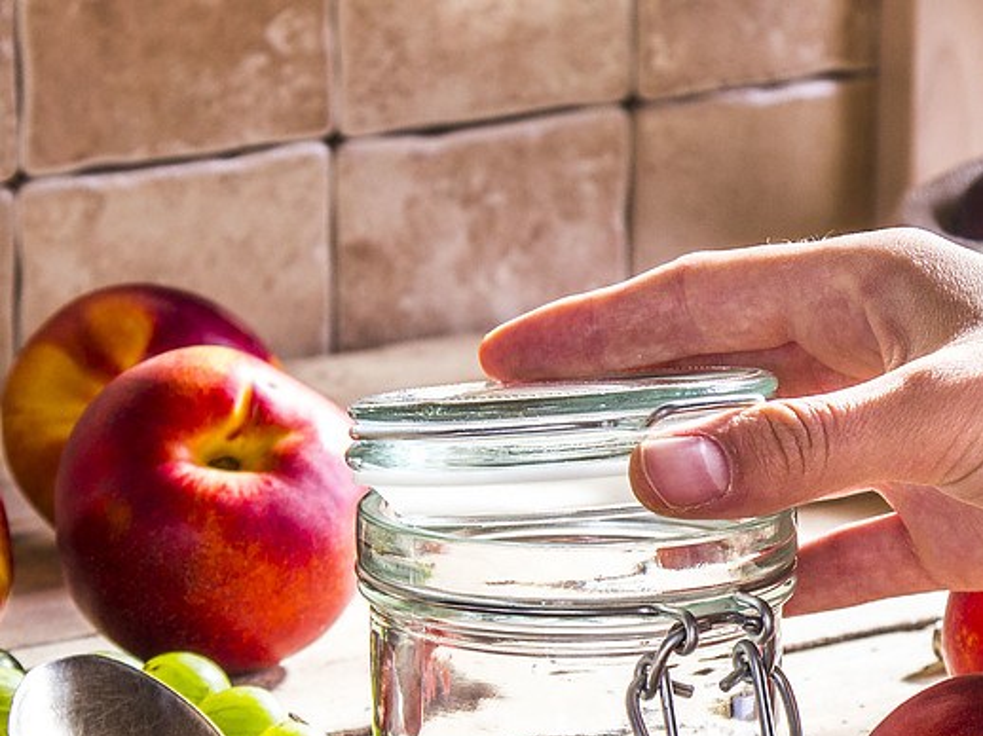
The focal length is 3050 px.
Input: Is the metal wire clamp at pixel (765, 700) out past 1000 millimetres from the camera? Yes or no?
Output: no
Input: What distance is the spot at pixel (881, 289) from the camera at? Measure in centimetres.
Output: Maybe 59 centimetres.
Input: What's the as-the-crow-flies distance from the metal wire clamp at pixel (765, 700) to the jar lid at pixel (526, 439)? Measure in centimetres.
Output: Roughly 6 centimetres in a straight line.
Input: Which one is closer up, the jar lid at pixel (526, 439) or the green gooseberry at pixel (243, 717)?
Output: Looks like the jar lid.
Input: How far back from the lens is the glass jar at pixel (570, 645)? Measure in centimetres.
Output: 55 centimetres from the camera.
